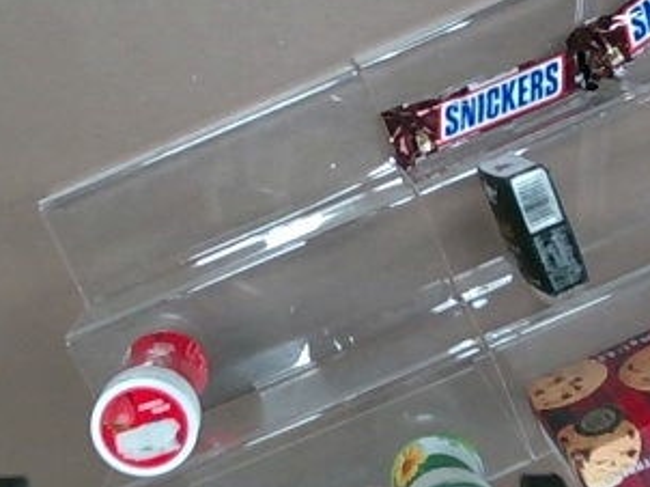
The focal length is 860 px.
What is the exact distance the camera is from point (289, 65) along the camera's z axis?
1.843 ft

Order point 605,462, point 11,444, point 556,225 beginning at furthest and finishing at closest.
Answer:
point 11,444, point 556,225, point 605,462

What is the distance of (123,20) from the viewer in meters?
0.55

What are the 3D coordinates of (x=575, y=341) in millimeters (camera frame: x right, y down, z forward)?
(137, 53, 468)

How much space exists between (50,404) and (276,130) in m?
0.24

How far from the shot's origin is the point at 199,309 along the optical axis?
59.0 centimetres

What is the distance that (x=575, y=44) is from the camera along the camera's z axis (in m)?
0.51

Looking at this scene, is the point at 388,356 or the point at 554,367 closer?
the point at 554,367

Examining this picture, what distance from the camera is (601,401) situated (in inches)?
15.94

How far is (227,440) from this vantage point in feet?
1.67

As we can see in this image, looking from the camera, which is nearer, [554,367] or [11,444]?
[554,367]

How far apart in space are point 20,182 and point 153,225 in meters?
0.09

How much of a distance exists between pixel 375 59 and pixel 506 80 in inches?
3.90

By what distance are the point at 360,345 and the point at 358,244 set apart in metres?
0.07

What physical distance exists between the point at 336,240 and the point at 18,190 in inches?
8.48

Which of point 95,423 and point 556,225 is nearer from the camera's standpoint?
point 95,423

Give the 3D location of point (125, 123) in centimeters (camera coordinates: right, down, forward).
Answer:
(-13.2, -7.9, 56.5)

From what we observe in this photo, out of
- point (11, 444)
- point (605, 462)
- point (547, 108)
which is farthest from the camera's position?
point (11, 444)

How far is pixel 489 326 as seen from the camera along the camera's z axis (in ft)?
1.92

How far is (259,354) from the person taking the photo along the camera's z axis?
1.969 ft

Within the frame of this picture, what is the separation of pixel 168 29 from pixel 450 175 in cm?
20.8

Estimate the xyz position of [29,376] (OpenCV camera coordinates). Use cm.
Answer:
(-20.2, 9.0, 59.6)

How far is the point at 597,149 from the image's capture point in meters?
0.58
